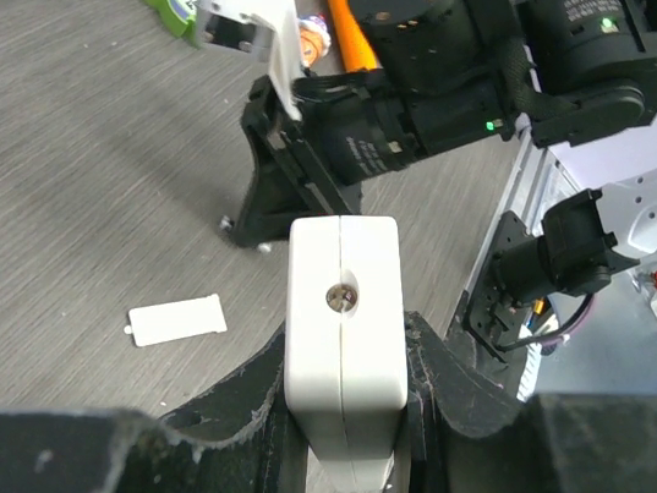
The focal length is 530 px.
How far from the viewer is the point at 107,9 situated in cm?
41.7

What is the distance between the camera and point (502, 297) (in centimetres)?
55.9

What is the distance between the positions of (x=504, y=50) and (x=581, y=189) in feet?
2.11

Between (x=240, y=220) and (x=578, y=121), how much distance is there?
0.23 metres

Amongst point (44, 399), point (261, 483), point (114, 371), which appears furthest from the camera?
point (114, 371)

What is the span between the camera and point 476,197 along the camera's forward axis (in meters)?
0.63

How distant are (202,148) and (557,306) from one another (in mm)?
462

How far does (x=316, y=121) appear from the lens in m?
0.31

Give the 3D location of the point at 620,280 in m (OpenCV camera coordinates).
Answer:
(0.450, 0.053, 0.777)

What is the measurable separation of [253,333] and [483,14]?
25.7 centimetres

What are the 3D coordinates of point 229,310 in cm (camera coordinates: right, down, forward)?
(-6.9, 4.5, 38.0)

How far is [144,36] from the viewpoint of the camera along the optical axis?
0.43 metres

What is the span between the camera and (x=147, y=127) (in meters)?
0.40

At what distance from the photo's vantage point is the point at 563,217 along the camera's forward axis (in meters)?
0.50

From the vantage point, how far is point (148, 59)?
0.42 metres

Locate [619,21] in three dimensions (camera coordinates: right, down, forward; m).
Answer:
(0.139, -0.107, 0.241)

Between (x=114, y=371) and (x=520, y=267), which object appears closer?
(x=114, y=371)

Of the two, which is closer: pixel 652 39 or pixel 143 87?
pixel 652 39

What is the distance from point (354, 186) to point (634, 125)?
164 mm

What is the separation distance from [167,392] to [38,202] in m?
0.14

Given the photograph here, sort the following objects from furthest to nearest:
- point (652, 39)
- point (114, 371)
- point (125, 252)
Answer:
point (125, 252) > point (114, 371) > point (652, 39)

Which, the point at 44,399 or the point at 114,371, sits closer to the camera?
the point at 44,399

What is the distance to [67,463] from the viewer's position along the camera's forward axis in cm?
3.3
